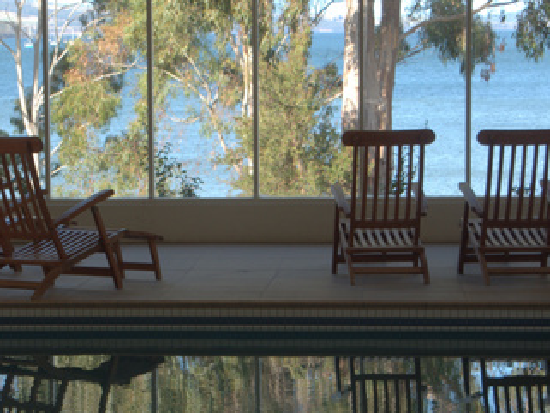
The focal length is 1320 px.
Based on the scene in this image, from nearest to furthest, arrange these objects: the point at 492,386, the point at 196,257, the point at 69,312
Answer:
the point at 492,386 < the point at 69,312 < the point at 196,257

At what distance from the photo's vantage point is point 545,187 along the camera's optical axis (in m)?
8.61

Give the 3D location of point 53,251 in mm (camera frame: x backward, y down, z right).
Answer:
(-8266, 279, -1386)

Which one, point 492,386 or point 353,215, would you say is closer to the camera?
point 492,386

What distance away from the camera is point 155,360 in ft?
24.1

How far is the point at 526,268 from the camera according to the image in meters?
8.68

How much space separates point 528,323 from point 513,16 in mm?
3519

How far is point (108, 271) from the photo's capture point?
8.48 meters

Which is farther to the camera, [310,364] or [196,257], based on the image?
[196,257]

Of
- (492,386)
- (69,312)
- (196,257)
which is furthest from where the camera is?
(196,257)

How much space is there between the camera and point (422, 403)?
6.42 m

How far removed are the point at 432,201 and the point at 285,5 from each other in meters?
1.96

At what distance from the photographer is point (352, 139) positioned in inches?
332

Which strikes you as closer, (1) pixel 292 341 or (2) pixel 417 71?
(1) pixel 292 341

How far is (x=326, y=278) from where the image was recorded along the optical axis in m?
8.85

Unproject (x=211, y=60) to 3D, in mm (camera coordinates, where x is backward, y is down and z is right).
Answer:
(-10796, -1184, -516)

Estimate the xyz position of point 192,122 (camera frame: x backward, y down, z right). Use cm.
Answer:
(-1083, -69, -67)

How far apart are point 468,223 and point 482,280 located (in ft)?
1.53

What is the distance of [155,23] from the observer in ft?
35.3

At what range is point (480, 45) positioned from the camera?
34.7 ft

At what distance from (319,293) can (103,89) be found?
138 inches

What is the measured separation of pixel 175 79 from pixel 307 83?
1.07 m

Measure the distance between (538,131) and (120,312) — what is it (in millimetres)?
2884
